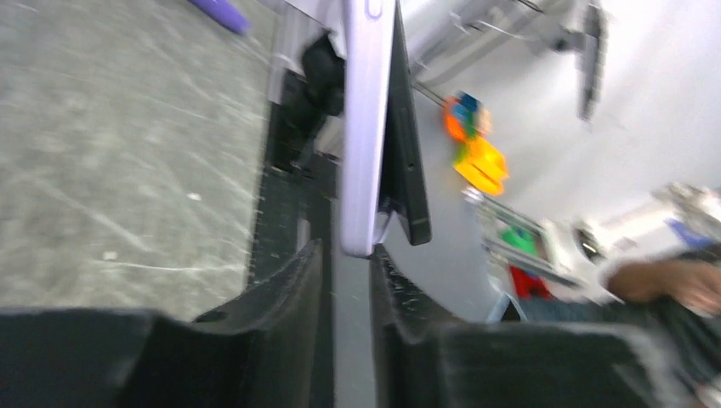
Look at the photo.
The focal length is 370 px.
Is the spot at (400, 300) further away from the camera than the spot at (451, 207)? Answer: No
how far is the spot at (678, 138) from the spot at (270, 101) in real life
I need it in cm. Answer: 167.5 centimetres
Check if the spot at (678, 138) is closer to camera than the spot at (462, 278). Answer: No
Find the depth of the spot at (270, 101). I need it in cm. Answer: 56.1 centimetres
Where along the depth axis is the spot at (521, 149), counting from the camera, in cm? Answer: 144.3 centimetres
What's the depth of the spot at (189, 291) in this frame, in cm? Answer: 37.0 centimetres
